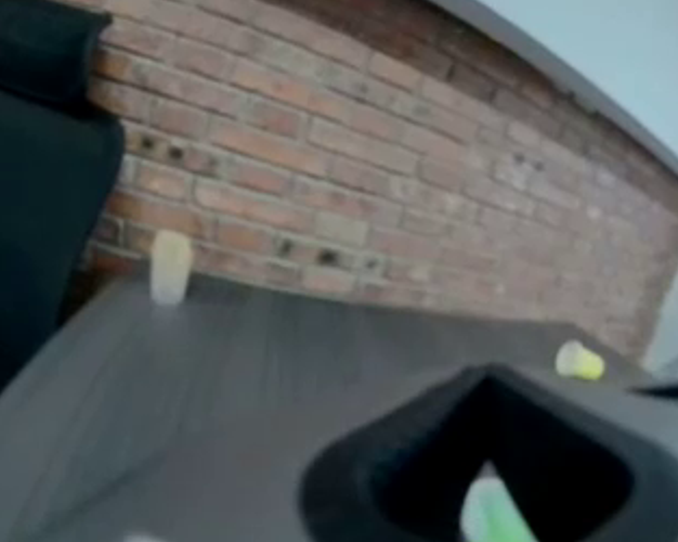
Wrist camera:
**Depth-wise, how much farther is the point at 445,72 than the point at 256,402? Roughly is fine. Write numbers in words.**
Seventeen centimetres.

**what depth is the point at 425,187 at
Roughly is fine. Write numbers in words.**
Sixty-six centimetres.

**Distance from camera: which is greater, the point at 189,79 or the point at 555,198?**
The point at 555,198.

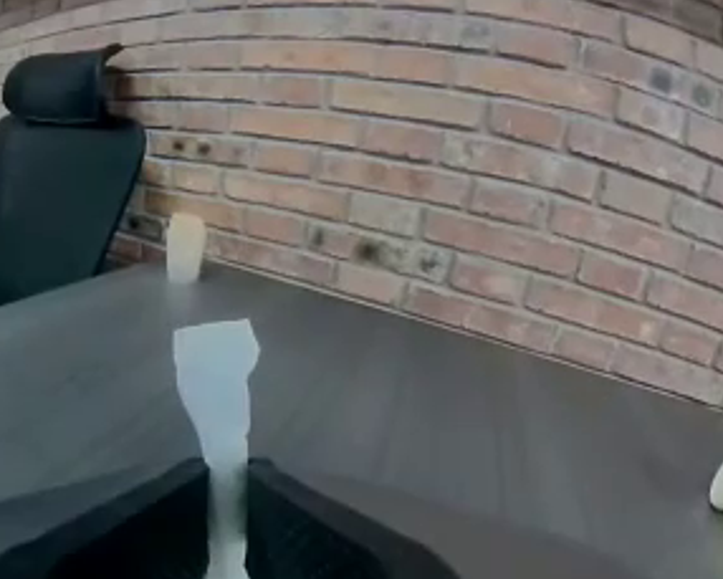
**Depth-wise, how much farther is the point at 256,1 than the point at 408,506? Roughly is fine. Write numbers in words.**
Twenty-seven centimetres.

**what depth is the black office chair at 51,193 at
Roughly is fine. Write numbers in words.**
Fifty-four centimetres.

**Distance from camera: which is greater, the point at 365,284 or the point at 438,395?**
The point at 365,284.

